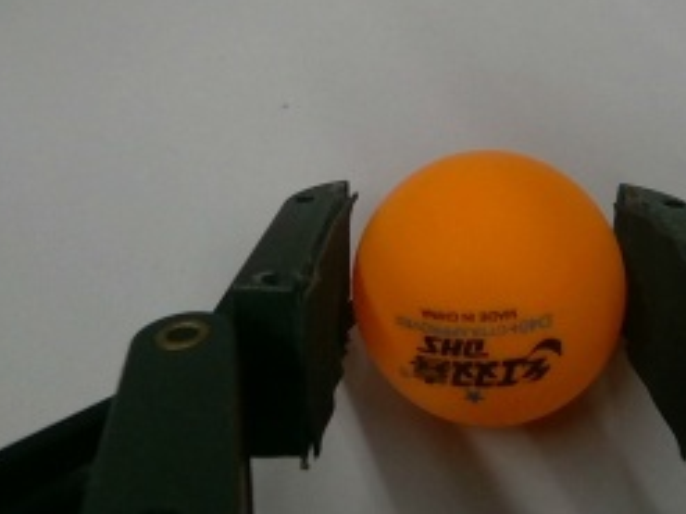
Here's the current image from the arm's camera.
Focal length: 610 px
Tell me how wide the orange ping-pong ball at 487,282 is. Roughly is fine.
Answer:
It measures about 3 centimeters.
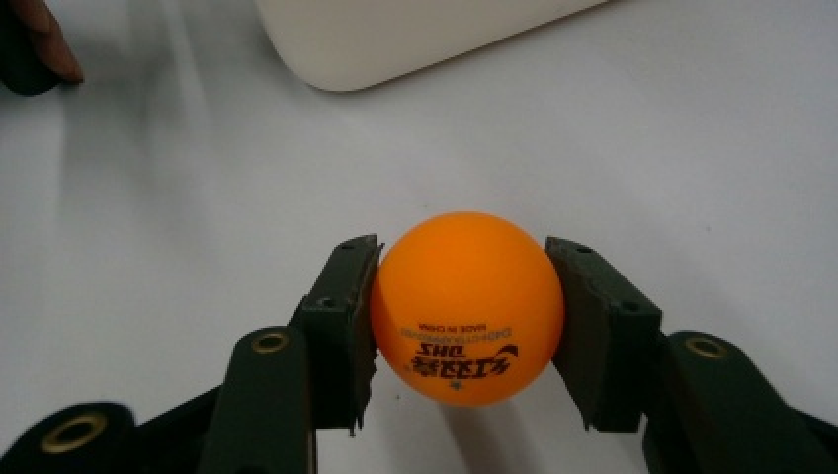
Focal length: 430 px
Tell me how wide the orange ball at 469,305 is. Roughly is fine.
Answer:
It measures about 3 centimeters.
